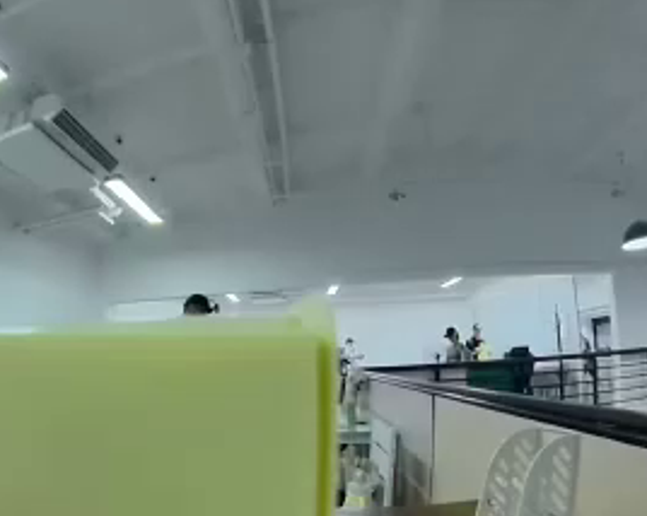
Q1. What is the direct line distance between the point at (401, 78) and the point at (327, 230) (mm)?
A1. 2230 mm

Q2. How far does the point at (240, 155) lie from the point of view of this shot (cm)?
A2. 404.0 cm

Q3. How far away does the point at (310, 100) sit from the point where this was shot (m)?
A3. 3.499 m

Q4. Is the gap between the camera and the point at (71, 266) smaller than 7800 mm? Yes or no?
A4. yes

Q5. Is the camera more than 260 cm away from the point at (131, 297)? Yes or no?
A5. yes

